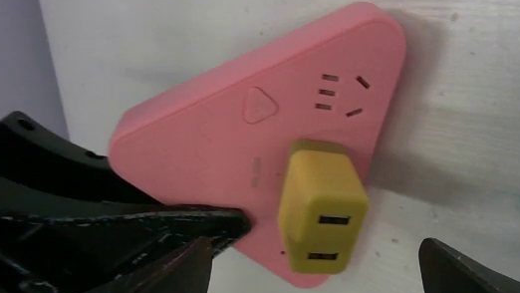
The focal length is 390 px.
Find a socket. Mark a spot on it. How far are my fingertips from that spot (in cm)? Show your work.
Where the fingertips would meet: at (315, 248), depth ≈ 14.9 cm
Socket: at (212, 140), depth ≈ 16.7 cm
Forward = object depth - fingertip depth = 16.7 - 14.9 = 1.8 cm
Right of the fingertips ≈ -4.4 cm
Down from the fingertips ≈ -4.4 cm
Total distance = sqrt(forward^2 + right^2 + down^2) = sqrt(1.8^2 + (-4.4)^2 + (-4.4)^2) = 6.5 cm
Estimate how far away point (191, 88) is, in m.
0.166
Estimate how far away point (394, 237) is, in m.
0.212
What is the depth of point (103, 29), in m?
0.365
